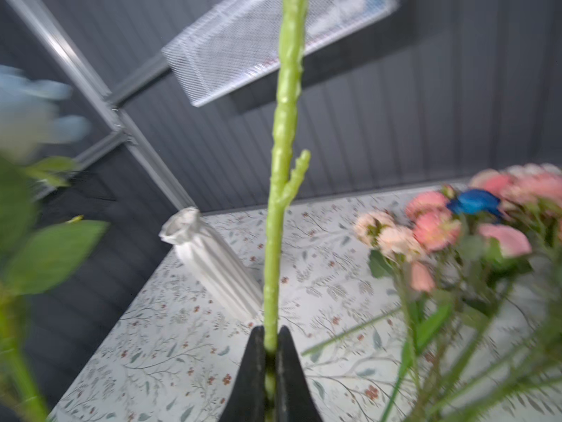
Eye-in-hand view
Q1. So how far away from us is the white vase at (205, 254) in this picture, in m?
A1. 0.395 m

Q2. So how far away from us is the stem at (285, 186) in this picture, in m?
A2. 0.059 m

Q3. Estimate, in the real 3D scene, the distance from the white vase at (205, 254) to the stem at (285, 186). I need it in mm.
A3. 364 mm

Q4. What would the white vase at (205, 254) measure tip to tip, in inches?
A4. 9.7 in

